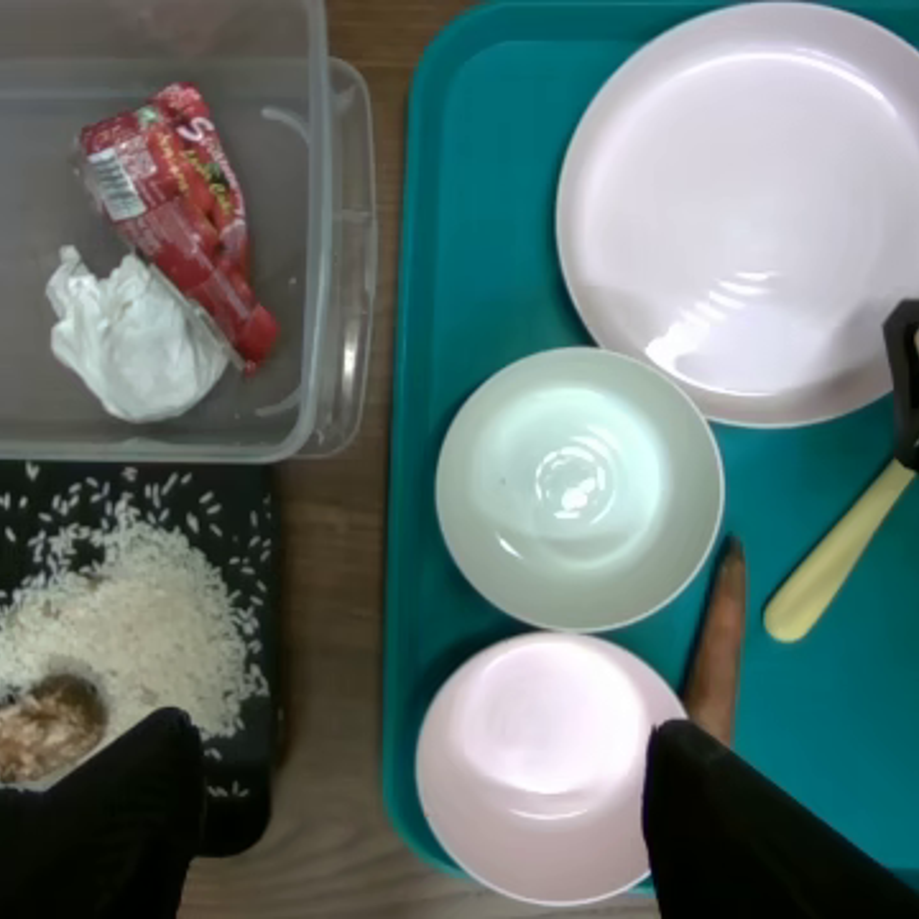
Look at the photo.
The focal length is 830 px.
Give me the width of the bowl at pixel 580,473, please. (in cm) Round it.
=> About 12 cm
